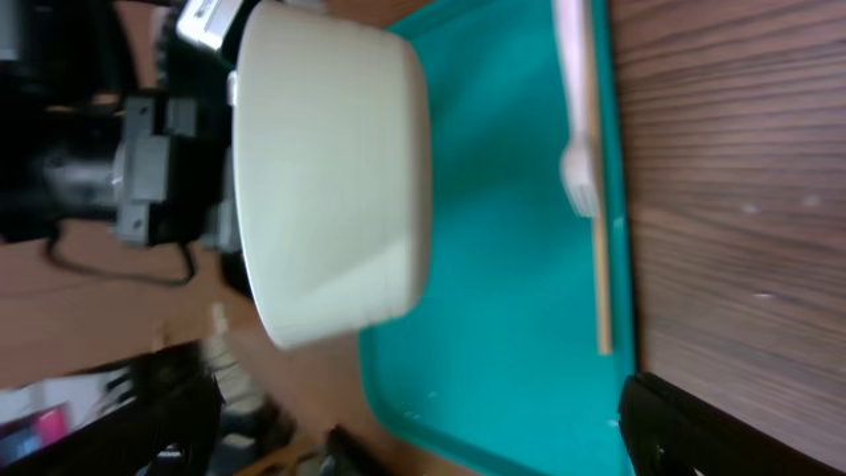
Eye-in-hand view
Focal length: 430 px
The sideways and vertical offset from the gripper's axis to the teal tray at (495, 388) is 6.5 cm to the right and 20.7 cm down.
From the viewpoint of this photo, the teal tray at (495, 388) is 37.7 cm away.
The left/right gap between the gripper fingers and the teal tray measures 6.5 cm to the right.
